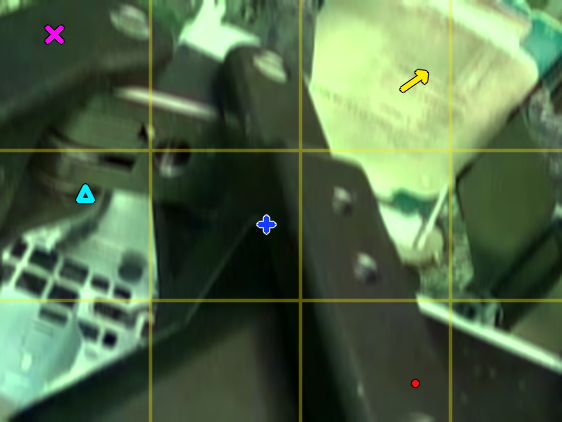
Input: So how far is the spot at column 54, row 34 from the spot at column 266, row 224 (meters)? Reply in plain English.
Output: The distance is about 0.036 metres.
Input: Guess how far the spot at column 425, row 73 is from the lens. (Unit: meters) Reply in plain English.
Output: Around 0.141 metres.
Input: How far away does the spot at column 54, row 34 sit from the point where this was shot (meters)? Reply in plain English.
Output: It's 0.095 metres away.
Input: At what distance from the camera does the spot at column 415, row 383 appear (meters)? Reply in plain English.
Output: The spot at column 415, row 383 sits about 0.069 metres away.
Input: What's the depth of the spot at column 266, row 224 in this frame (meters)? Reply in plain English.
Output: Approximately 0.087 metres.
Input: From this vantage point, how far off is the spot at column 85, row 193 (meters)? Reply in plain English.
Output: Estimated at 0.106 metres.
